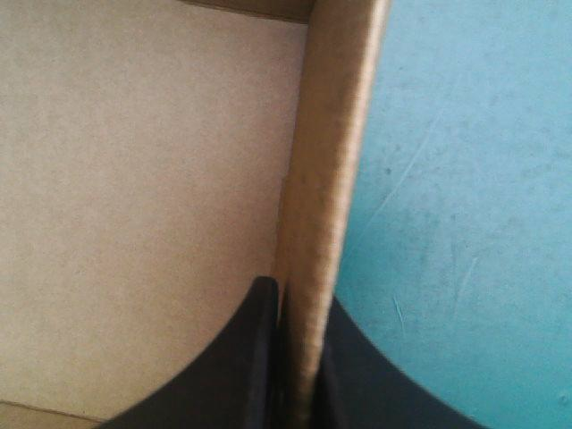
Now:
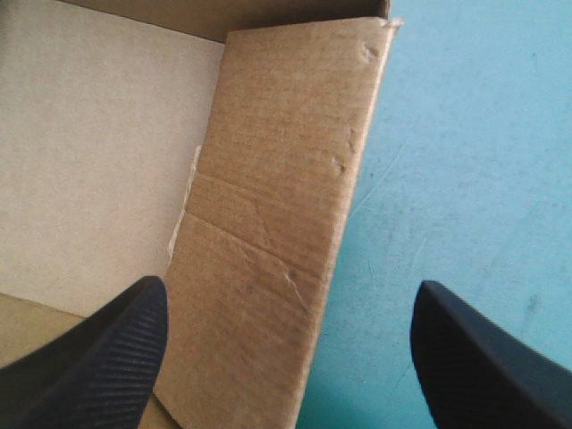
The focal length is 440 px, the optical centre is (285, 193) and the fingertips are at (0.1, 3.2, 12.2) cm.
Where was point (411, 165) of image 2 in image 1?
[448, 151]
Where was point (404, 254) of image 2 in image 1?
[445, 283]
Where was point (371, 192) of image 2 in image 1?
[389, 197]
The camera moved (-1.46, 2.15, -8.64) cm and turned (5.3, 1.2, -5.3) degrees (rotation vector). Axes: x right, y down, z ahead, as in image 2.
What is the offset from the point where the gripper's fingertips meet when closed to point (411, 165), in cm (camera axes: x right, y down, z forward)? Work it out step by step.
Same point in image 1: (448, 151)
Lens distortion: small
Corrected for the turn = (448, 151) rotated by (-5.3, -1.2, 5.3) degrees = (438, 207)
Shift in y = 207 - 165 = 42 px
Pixels from centre = 207 - 193 = 14 px
Depth = (focal length * move down - pixels from centre * move ahead) / shift = (440 * 2.15 - 14 * (-8.64)) / 42 = (946 - (-120.96)) / 42 = 1066.96 / 42 = 25.4 cm
Right of the camera = (x - centre x) * depth / focal length = (411 - 285) * 25.4 / 440 = 7.3 cm
Down from the camera = (y - centre y) * depth / focal length = (165 - 193) * 25.4 / 440 = -1.6 cm
Offset = (right, down, depth) - fingertips = (7.3, -1.6, 25.4) - (0.1, 3.2, 12.2) = (7.2, -4.8, 13.2) cm
Between the fingers? no
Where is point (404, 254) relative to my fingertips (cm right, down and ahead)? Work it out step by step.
Same point in image 1: (445, 283)
Lens distortion: small
Corrected for the turn = (445, 283) rotated by (-5.3, -1.2, 5.3) degrees = (427, 340)
Shift in y = 340 - 254 = 86 px
Pixels from centre = 340 - 193 = 147 px
Depth = (focal length * move down - pixels from centre * move ahead) / shift = (440 * 2.15 - 147 * (-8.64)) / 86 = (946 - (-1270.08)) / 86 = 2216.08 / 86 = 25.8 cm
Right of the camera = (x - centre x) * depth / focal length = (404 - 285) * 25.8 / 440 = 7.0 cm
Down from the camera = (y - centre y) * depth / focal length = (254 - 193) * 25.8 / 440 = 3.6 cm
Offset = (right, down, depth) - fingertips = (7.0, 3.6, 25.8) - (0.1, 3.2, 12.2) = (6.9, 0.4, 13.6) cm
Between the fingers? no
